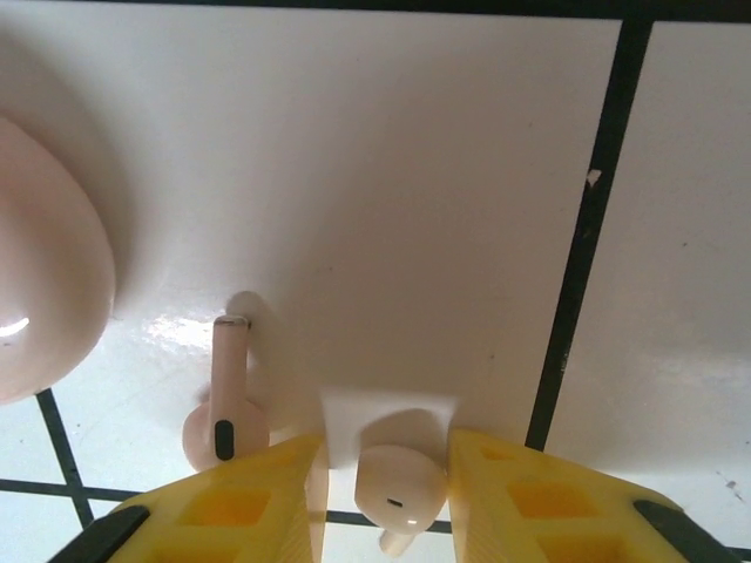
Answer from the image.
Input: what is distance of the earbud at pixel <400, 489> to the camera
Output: 8.8 centimeters or so.
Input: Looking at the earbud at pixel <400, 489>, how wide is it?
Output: 1.9 centimeters
